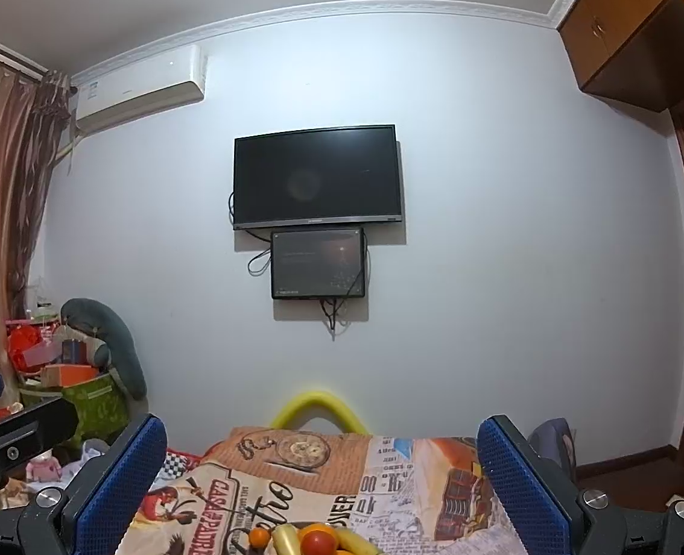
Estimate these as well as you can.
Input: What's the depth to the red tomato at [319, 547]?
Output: 384 mm
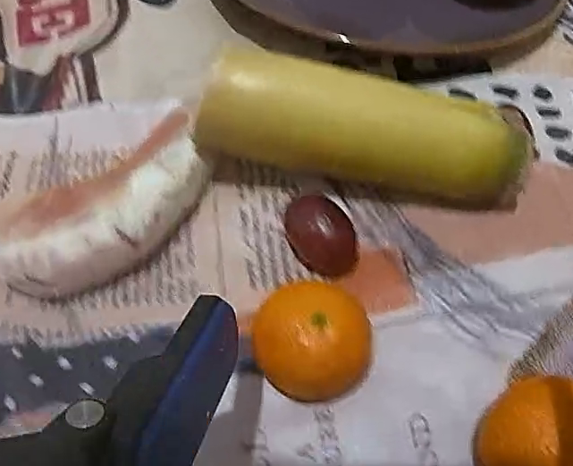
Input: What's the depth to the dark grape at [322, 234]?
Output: 170 mm
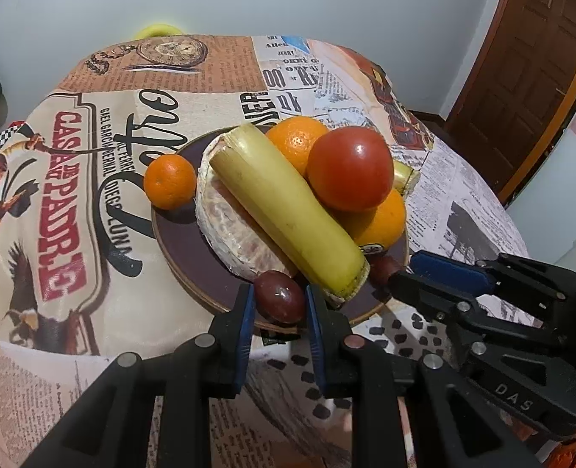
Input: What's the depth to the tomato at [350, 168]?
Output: 117 mm
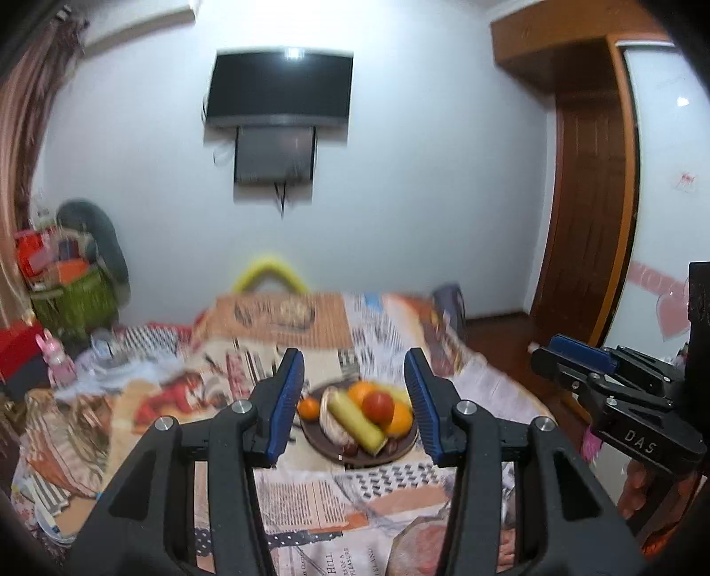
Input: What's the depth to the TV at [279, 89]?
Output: 1037 mm
